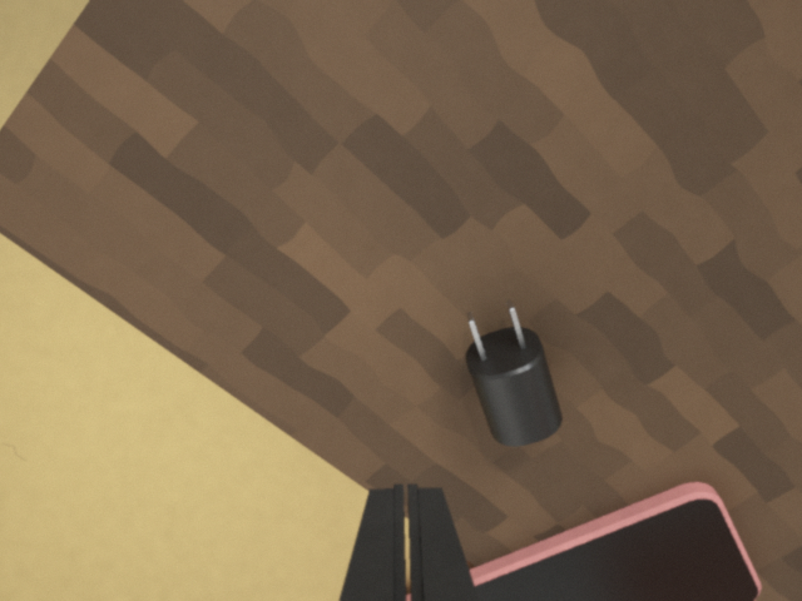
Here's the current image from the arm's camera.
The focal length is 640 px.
Prompt: Horizontally speaking, is the charger seen at (514, 383) right of the tool tip?
Response: yes

Prompt: Horizontally speaking, is the spot at pixel (15, 224) right of the tool tip?
Response: no

Prompt: Horizontally speaking, is the spot at pixel (521, 376) right of the tool tip?
Response: yes

Prompt: How far is the charger seen at (514, 383) in front of your fingers, counting only the direction they point? Answer in millimetres. Roughly is fine. Leave out the unit.
Response: 62

Prompt: If the end effector travels 170 millimeters straight along where it's pointed, does it stop short of the spot at pixel (15, 224)?
Response: no

